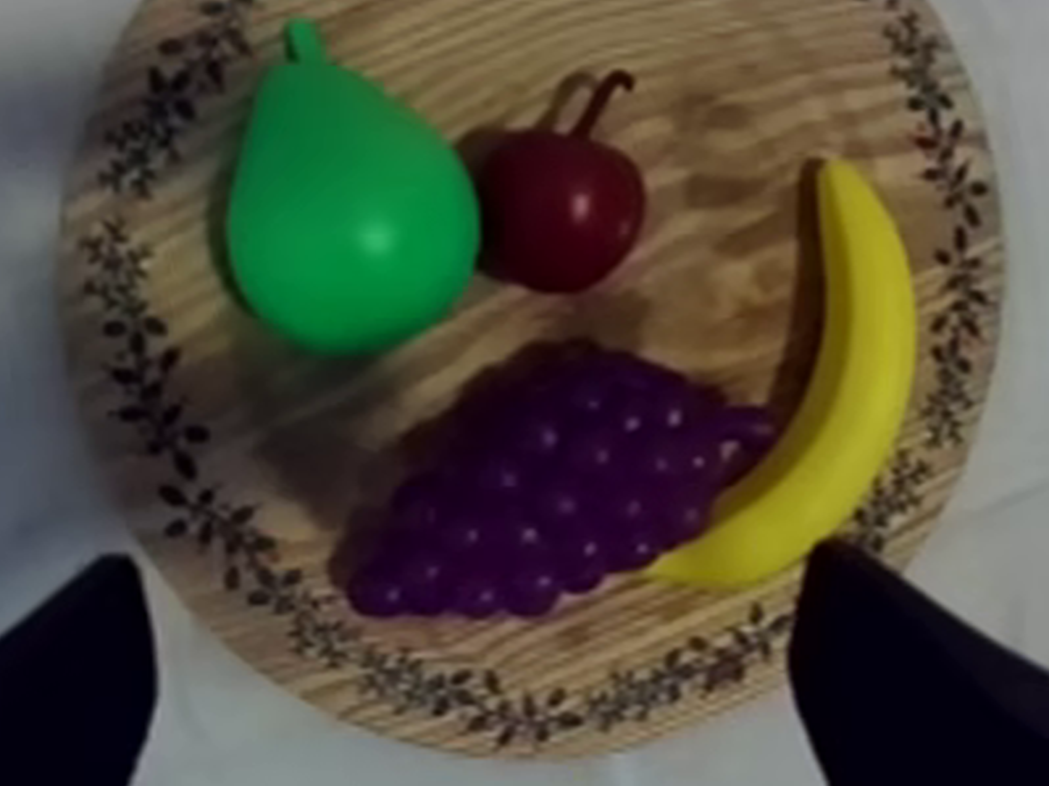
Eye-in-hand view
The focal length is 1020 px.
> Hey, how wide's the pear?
3.0 in
